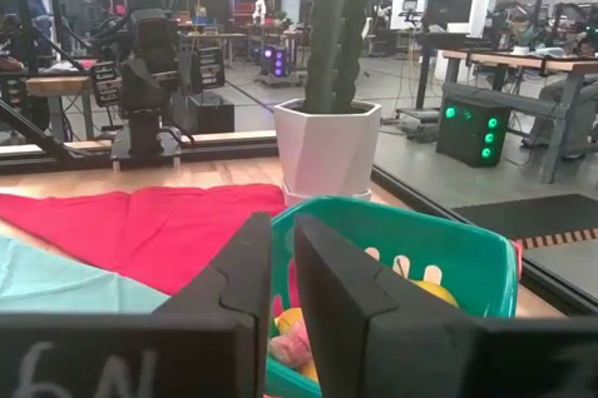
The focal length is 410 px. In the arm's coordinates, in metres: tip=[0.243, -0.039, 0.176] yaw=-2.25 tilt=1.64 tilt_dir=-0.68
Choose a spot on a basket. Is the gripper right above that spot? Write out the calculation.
Basket: at (405, 259)
Where the gripper would land: below the picture
Gap right in the picture ≈ 0.138 m
Gap up in the picture ≈ 0.228 m
Picture right, in the arm's axes = (cos(yaw), sin(yaw)) = (cos(-2.25), sin(-2.25)) = (-0.628, -0.778)
Picture up, in the arm's axes = (-sin(yaw), cos(yaw)) = (0.778, -0.628)
Move = gap right × picture right + gap up × picture up = 0.138 × (-0.628, -0.778) + 0.228 × (0.778, -0.628) = (0.091, -0.251) m
New position = tip + move = (0.243, -0.039) + (0.091, -0.251) = (0.334, -0.290) m
Distance to move = √(0.091² + (-0.251)²) = 0.267 m
Lined up (within 0.02 m)? 0.267 ≥ 0.02, so no
